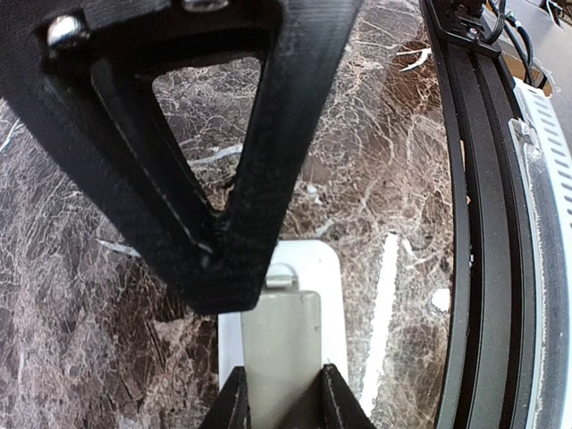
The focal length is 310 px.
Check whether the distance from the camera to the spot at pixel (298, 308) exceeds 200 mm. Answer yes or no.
No.
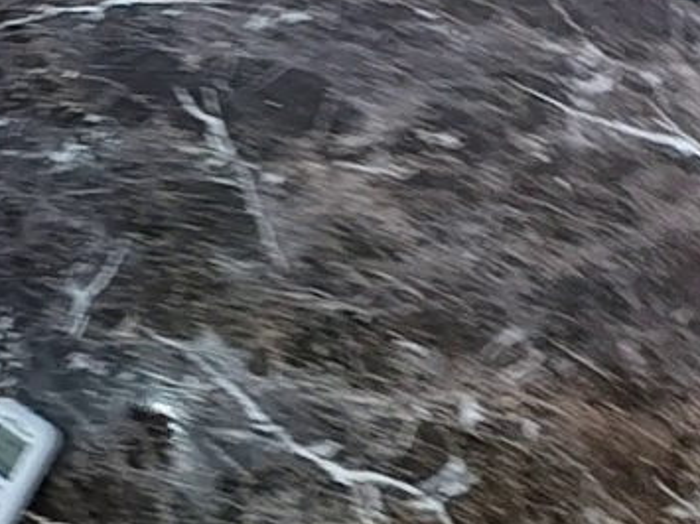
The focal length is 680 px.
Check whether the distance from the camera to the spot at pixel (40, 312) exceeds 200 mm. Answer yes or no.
Yes.
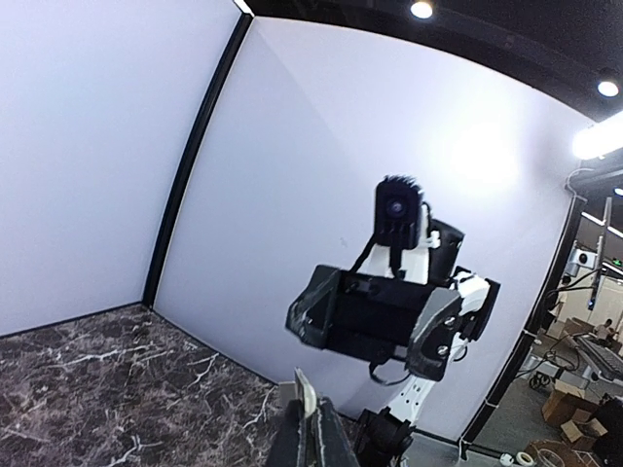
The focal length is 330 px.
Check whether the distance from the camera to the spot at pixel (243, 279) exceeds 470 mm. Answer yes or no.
Yes.
